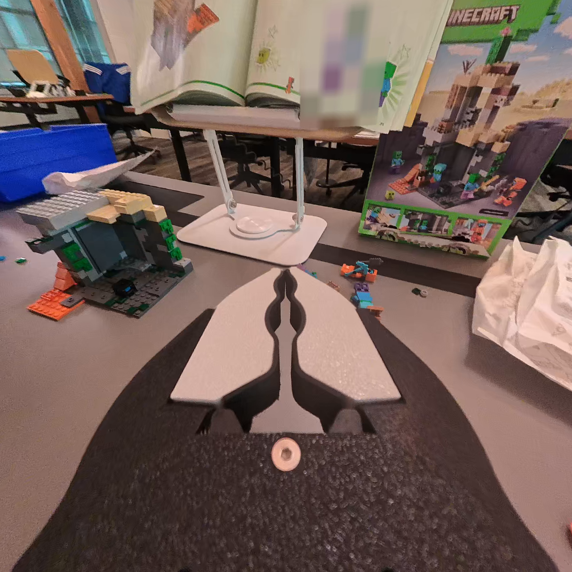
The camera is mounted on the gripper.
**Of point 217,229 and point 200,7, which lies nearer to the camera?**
Point 200,7

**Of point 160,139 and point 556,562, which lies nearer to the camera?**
Point 556,562

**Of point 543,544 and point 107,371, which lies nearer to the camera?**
Point 543,544

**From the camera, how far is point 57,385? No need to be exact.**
20 cm

